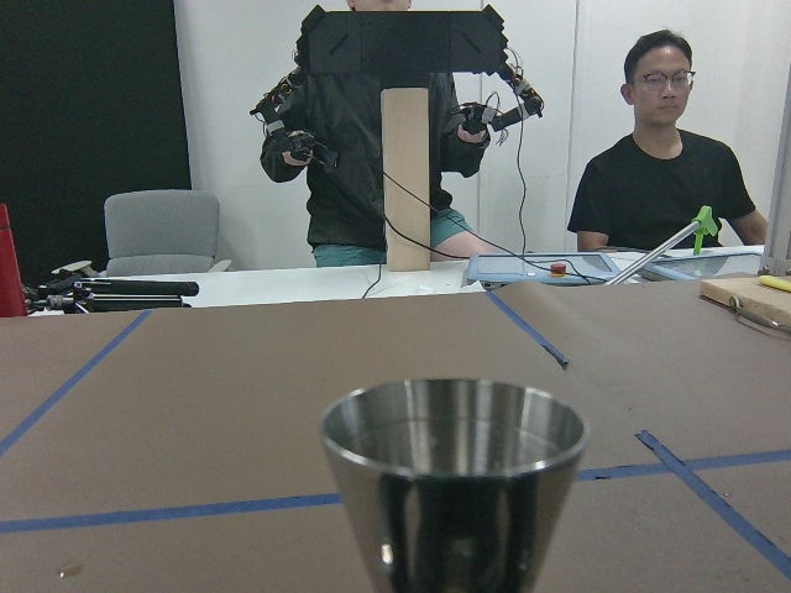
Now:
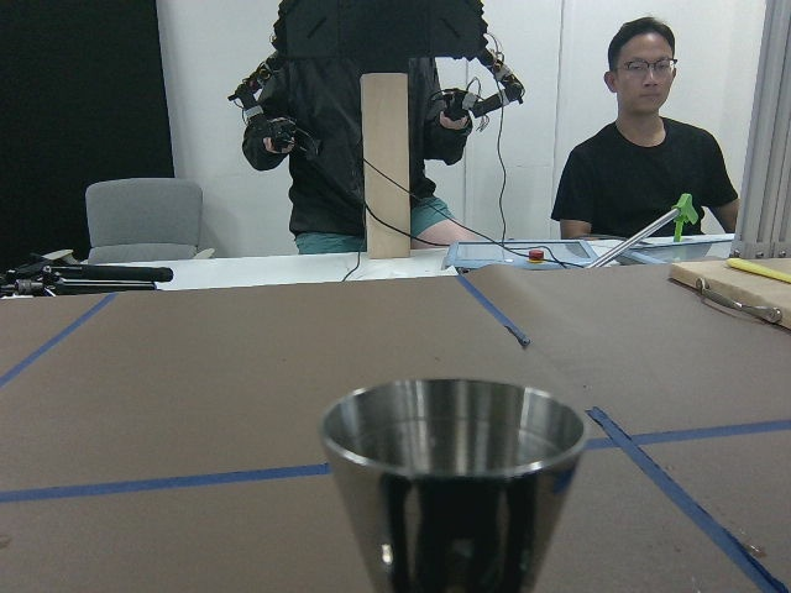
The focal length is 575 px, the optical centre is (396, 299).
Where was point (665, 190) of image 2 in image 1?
[683, 202]
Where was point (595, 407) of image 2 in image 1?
[643, 430]
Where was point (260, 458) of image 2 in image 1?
[315, 482]
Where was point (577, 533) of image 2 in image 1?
[643, 562]
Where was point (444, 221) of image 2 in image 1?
[462, 233]
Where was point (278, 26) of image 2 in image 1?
[301, 43]
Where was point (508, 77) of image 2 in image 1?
[527, 91]
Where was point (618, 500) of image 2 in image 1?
[679, 529]
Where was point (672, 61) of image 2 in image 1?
[690, 73]
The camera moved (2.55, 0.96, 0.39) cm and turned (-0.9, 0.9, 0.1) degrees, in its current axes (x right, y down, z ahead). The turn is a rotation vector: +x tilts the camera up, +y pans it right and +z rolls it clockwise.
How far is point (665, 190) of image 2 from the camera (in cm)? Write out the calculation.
In image 1: (683, 202)
Lens distortion: small
Corrected for the turn = (683, 202) rotated by (0.9, -0.9, -0.1) degrees = (672, 193)
Disparity in x = 672 - 665 = 7 px, too small to triangulate
Depth by eye ~ 174.5 cm
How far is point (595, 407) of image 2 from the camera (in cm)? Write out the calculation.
In image 1: (643, 430)
Lens distortion: small
Corrected for the turn = (643, 430) rotated by (0.9, -0.9, -0.1) degrees = (632, 419)
Disparity in x = 632 - 595 = 37 px
Pixels from centre = 632 - 396 = 236 px
Depth = (focal length * move right - pixels from centre * move ahead) / disparity = (575 * 2.55 - 236 * 0.39) / 37 = (1466.25 - 92.04) / 37 = 1374.21 / 37 = 37.1 cm
